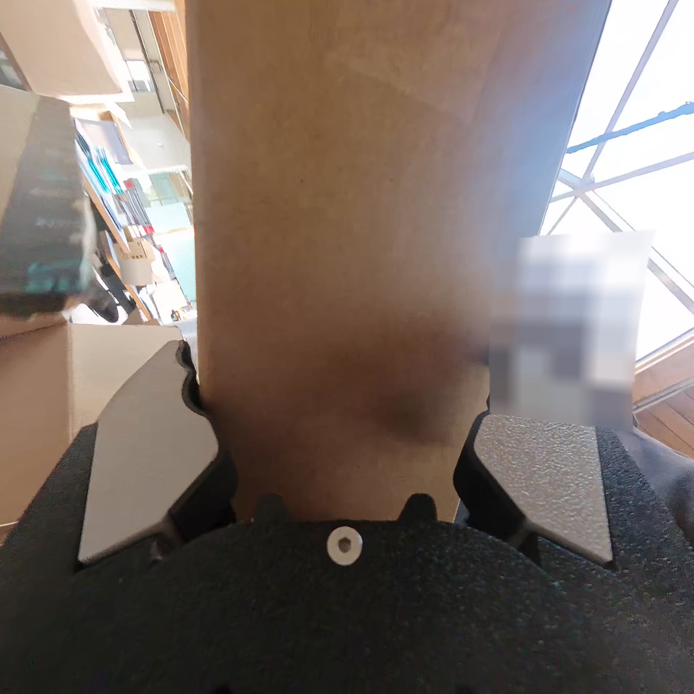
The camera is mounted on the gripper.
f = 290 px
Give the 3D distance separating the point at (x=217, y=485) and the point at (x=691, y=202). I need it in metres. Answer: 3.67
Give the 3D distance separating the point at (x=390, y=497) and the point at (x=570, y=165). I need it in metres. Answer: 4.35
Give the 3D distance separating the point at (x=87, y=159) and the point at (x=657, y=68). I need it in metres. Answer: 3.87
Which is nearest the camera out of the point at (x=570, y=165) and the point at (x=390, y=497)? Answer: point at (x=390, y=497)
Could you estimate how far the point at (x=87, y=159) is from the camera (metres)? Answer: 1.71
